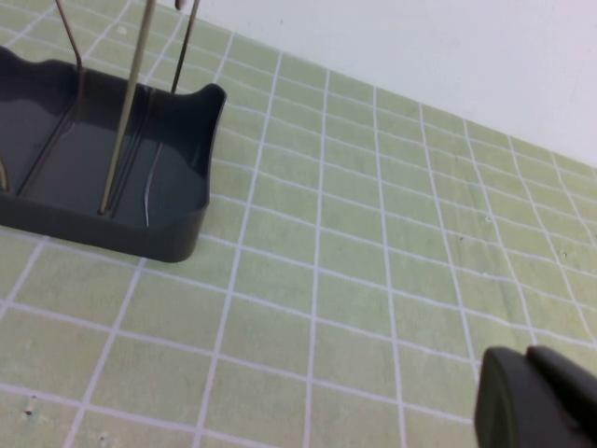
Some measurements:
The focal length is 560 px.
Tell me the distance from the camera to point (x=108, y=223).
Answer:
Around 31.5 centimeters.
depth of point (x=218, y=319)
Answer:
Around 31.8 centimeters.
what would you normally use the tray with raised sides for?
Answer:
it's normally used for holding things and keeping them together.
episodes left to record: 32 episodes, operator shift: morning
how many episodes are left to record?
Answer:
32 episodes
What is the distance between the camera and point (x=118, y=276)?
Answer:
Around 31.6 centimeters.
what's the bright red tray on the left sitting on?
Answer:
the tray is actually black, not red, and it's sitting on a surface with a grid of squares.
Please tell me whether the rack tray located at (x=182, y=201) or point (x=230, y=317) is farther from the camera.
Answer:
The rack tray located at (x=182, y=201).
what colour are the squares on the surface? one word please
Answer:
green
